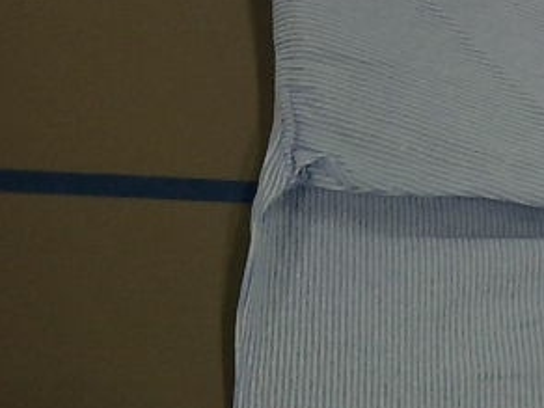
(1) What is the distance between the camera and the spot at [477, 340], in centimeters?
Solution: approx. 31.8cm
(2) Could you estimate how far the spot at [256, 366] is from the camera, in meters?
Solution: approx. 0.306m
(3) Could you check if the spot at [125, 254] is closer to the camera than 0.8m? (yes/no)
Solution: yes
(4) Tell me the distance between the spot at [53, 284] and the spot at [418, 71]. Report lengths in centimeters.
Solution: approx. 17.5cm
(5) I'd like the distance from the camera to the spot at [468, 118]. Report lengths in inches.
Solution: approx. 14.4in
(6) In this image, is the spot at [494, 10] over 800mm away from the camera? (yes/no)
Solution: no
